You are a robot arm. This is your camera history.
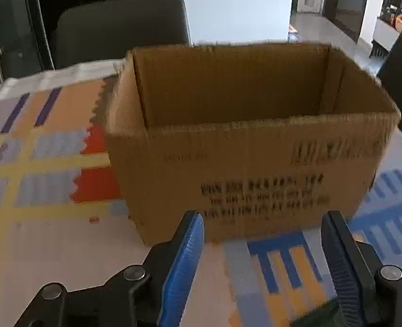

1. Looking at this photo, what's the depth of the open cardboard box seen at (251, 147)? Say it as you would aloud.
twenty centimetres
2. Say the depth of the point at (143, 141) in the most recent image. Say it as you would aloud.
nineteen centimetres
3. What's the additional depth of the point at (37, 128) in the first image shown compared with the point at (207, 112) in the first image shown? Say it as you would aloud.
twelve centimetres
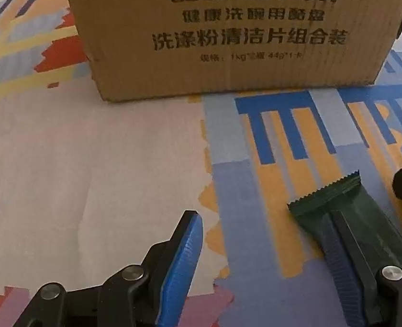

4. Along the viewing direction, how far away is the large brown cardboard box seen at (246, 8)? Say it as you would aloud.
sixteen centimetres
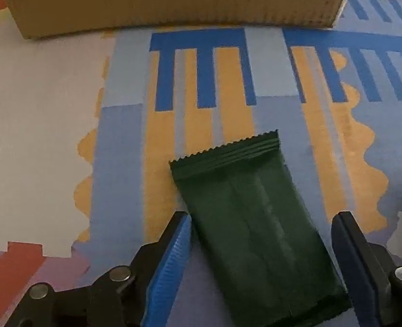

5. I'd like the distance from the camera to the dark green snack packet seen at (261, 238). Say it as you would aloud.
eleven centimetres
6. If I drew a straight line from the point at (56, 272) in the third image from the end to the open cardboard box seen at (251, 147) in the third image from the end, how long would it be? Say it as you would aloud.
twenty-five centimetres
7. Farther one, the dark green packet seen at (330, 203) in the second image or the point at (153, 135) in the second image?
the point at (153, 135) in the second image
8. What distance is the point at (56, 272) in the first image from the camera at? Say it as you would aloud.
twenty-eight centimetres
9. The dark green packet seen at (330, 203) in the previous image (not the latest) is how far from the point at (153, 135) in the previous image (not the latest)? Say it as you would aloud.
thirteen centimetres
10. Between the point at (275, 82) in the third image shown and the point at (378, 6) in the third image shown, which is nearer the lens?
the point at (275, 82) in the third image shown
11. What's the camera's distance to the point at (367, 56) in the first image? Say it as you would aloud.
two hundred twenty-one centimetres
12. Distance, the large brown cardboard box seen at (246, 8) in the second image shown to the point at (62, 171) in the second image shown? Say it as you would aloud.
seventeen centimetres
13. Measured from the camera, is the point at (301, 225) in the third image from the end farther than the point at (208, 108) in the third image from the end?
no
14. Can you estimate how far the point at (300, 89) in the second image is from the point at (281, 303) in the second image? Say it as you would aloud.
sixteen centimetres
